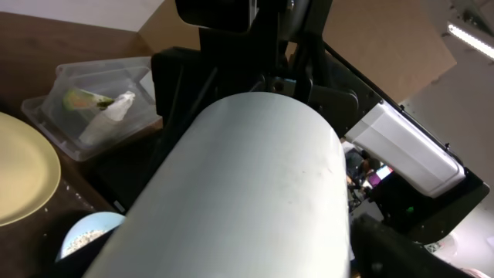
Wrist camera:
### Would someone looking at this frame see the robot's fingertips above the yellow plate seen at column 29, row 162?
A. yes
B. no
B

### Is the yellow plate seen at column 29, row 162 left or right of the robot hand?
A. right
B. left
B

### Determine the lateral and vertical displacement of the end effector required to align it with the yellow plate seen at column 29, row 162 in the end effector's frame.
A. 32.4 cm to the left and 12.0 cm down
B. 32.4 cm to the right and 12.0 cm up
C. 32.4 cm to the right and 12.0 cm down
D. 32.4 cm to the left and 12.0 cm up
A

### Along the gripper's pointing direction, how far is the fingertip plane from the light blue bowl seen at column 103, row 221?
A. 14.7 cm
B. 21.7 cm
B

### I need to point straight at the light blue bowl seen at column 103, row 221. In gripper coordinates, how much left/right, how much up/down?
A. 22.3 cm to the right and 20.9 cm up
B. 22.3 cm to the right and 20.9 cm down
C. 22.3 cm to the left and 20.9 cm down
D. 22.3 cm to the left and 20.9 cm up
C

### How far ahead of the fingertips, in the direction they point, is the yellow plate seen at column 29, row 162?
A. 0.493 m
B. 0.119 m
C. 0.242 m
C

